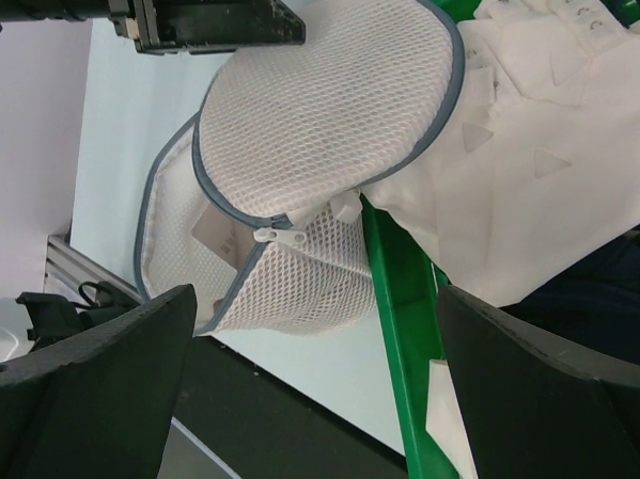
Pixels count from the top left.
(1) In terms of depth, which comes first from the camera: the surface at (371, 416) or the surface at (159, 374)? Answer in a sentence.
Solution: Comparing the surface at (371, 416) and the surface at (159, 374), the smaller distance from the camera belongs to the surface at (159, 374).
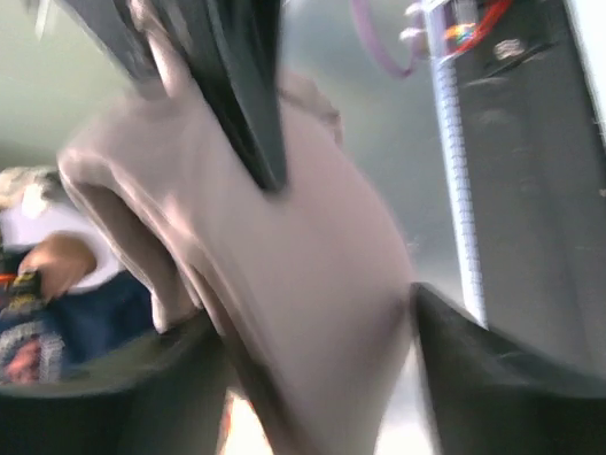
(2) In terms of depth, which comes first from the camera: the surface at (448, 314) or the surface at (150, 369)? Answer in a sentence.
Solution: Comparing the surface at (448, 314) and the surface at (150, 369), the smaller distance from the camera belongs to the surface at (150, 369).
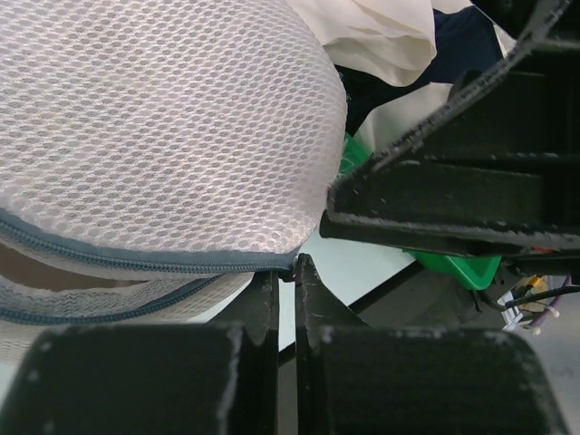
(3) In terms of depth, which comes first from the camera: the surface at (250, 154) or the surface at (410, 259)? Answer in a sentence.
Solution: Comparing the surface at (250, 154) and the surface at (410, 259), the smaller distance from the camera belongs to the surface at (250, 154).
